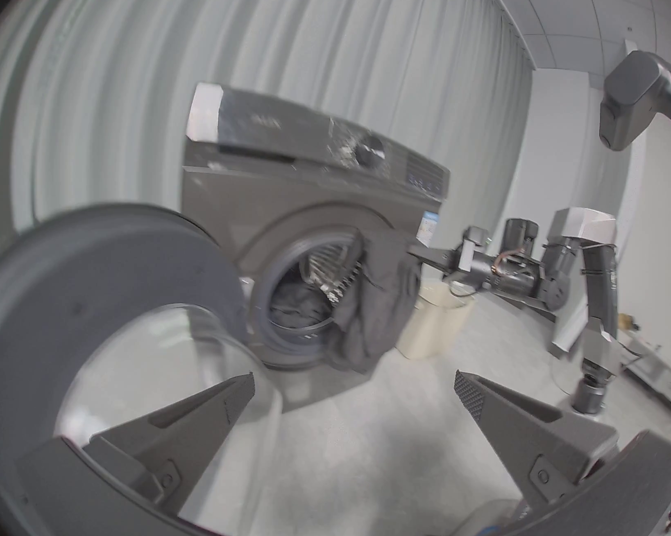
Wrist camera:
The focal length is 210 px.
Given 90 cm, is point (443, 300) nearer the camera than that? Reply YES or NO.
NO
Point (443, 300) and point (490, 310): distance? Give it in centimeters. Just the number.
106.2
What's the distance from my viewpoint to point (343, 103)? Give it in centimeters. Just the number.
79.9
